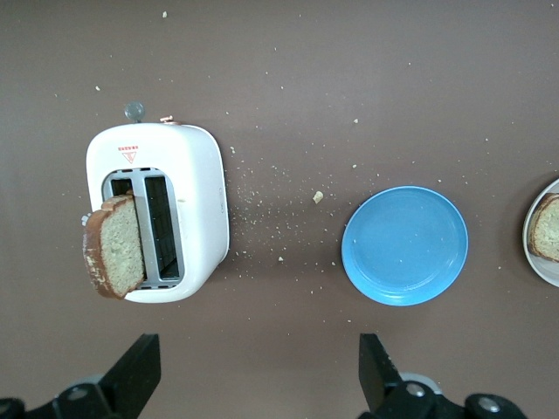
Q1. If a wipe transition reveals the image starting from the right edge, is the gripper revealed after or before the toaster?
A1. before

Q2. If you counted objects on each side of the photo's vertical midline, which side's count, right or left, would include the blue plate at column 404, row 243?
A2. right

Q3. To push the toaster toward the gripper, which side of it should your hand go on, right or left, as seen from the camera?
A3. left

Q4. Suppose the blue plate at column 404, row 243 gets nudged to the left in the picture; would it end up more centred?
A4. yes

